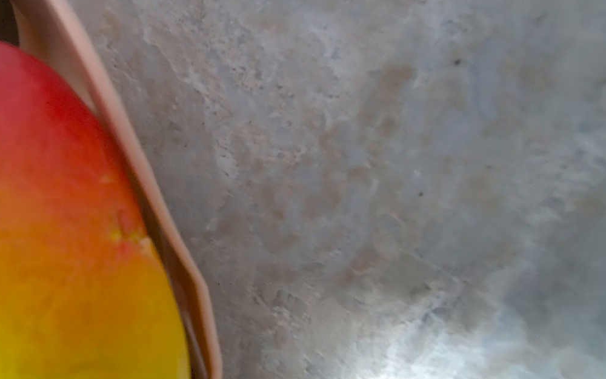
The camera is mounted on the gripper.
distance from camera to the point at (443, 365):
0.121 m
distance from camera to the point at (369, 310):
0.126 m
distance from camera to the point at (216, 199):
0.137 m
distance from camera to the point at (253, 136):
0.130 m
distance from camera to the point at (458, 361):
0.120 m
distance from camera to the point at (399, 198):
0.118 m
